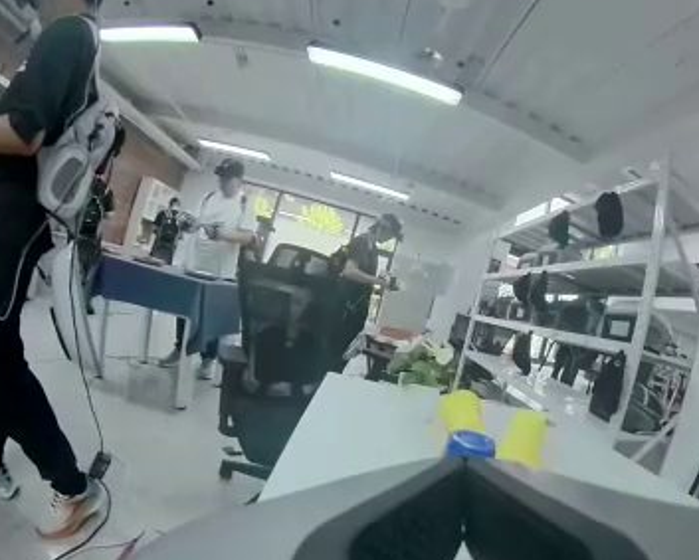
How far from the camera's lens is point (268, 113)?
3906 mm

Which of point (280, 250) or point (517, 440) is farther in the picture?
point (280, 250)

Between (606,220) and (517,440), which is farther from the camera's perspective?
(606,220)

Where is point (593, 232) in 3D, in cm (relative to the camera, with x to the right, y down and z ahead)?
(175.5, -41.6, 172.7)

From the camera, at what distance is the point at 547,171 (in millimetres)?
2882

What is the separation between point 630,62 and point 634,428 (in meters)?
2.35

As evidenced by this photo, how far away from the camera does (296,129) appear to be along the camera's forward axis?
415.8cm

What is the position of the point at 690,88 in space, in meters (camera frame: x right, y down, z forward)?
(2.105, -1.478, 1.003)

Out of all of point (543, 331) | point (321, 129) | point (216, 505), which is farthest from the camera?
point (321, 129)

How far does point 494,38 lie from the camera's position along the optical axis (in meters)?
1.68

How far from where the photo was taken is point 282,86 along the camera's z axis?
3.22 metres

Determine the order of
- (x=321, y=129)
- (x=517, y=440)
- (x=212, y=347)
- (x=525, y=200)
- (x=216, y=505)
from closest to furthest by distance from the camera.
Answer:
(x=517, y=440) → (x=216, y=505) → (x=212, y=347) → (x=525, y=200) → (x=321, y=129)

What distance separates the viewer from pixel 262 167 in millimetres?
5361

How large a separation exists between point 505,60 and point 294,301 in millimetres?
2253

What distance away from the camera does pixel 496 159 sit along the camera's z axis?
315.5 centimetres

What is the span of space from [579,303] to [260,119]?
443.9 cm

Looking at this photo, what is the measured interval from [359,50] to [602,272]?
2591mm

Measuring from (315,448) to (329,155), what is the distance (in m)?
4.31

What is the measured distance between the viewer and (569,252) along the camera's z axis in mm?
1692

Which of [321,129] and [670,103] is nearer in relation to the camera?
[670,103]

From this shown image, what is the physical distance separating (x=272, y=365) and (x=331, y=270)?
50.5cm

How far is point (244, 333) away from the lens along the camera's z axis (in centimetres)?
128.0

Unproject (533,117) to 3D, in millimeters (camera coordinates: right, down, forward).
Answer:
(1540, -1556, 2226)
